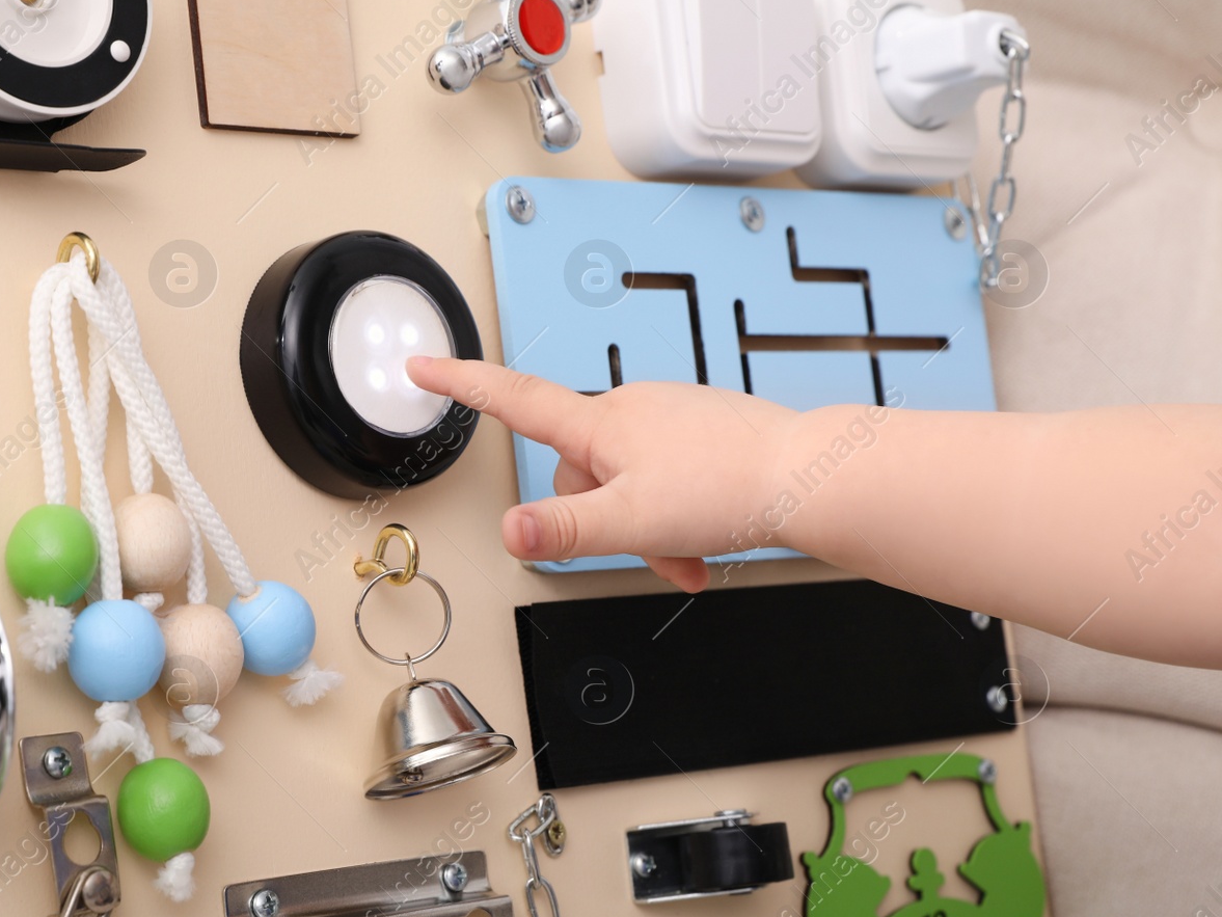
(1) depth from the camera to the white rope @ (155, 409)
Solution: 499 mm
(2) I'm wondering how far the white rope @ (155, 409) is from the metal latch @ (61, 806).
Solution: 105 mm
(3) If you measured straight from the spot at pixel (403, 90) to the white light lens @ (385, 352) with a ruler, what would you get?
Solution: 92 mm
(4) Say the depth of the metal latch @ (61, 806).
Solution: 479 mm
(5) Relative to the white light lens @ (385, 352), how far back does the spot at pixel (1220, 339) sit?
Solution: 199 mm
